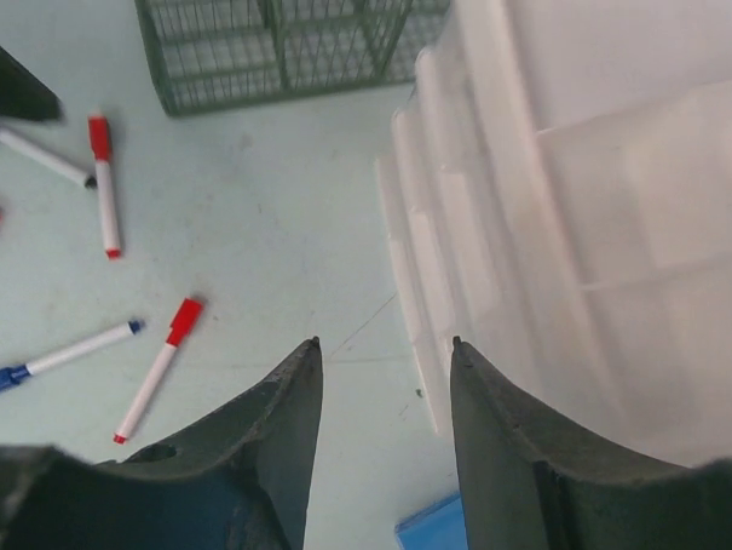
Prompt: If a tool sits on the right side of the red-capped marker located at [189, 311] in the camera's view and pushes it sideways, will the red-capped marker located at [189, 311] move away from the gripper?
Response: yes

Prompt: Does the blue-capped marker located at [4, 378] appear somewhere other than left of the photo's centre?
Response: no

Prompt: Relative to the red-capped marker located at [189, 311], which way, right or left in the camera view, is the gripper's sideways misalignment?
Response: right

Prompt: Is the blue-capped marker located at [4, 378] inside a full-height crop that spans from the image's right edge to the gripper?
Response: no

